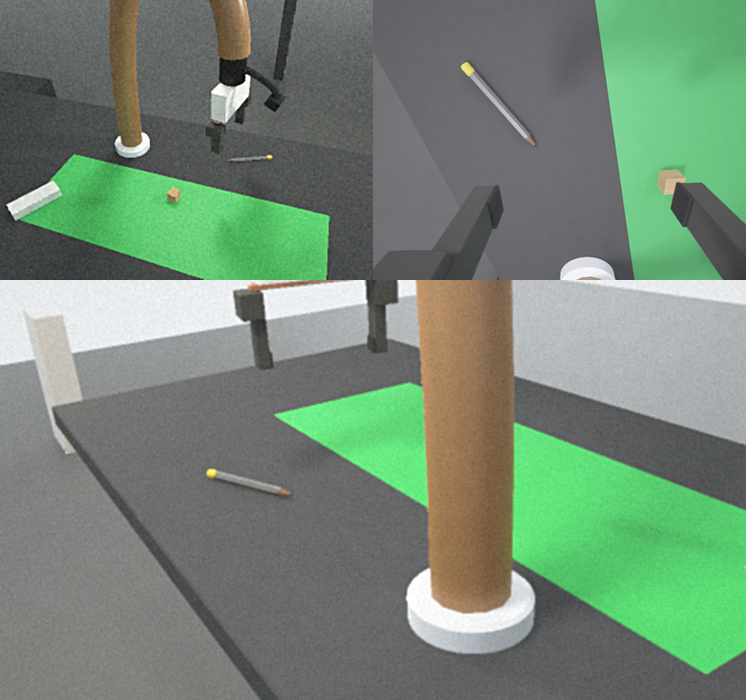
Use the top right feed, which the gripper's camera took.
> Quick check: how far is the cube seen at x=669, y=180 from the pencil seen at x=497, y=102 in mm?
218
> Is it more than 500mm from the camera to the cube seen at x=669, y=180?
no
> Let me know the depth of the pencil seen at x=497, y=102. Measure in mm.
223
